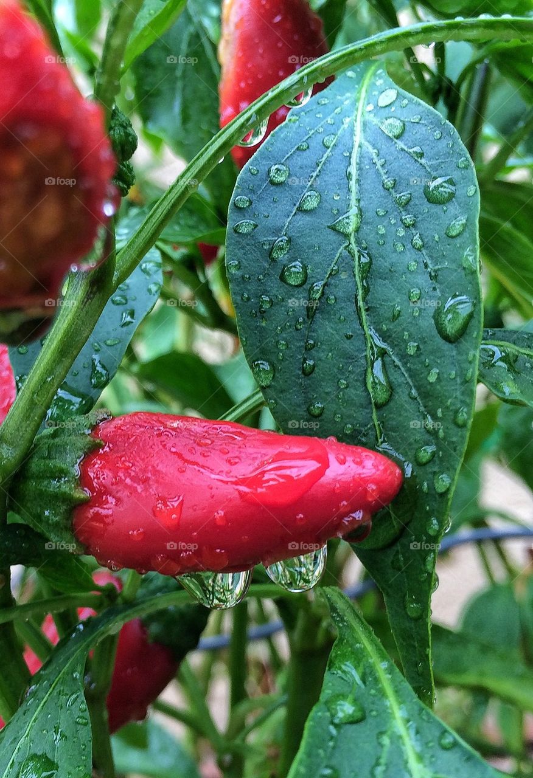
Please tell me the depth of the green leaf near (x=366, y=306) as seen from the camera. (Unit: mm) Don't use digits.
One hundred twelve millimetres
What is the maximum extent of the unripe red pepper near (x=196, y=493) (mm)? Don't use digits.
Thirty-six millimetres
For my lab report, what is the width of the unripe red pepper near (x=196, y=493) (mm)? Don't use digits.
Fifteen millimetres
